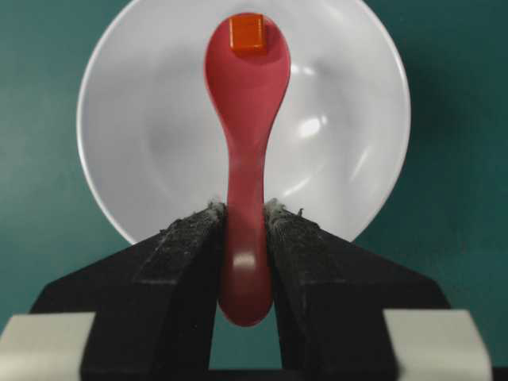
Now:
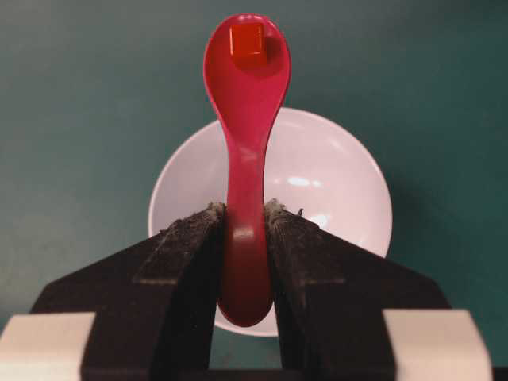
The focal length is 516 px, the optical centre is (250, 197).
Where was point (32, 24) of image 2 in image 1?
out of view
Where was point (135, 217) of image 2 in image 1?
[74, 109]
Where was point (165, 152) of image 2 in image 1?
[109, 19]
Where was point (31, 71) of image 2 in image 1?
out of view
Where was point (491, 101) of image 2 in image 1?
out of view
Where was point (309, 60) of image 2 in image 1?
out of view
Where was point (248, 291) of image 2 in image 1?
moved
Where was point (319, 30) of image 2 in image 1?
out of view
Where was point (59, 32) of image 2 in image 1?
out of view
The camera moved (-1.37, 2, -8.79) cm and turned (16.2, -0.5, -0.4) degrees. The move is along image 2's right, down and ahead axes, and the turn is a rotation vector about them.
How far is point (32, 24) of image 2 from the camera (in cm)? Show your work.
Same point in image 1: out of view, so can't triangulate
Depth ~ 50.2 cm
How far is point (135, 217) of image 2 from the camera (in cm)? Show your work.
Same point in image 1: (74, 109)
Lens distortion: small
Corrected for the turn = (74, 109) rotated by (-16.2, 0.5, 0.4) degrees = (81, 255)
Disparity in x = 81 - 135 = -54 px
Pixels from centre = 81 - 250 = -169 px
Depth = (focal length * move right - pixels from centre * move ahead) / disparity = (516 * (-1.37) - (-169) * (-8.79)) / (-54) = (-706.92 - 1485.51) / (-54) = -2192.43 / (-54) = 40.6 cm
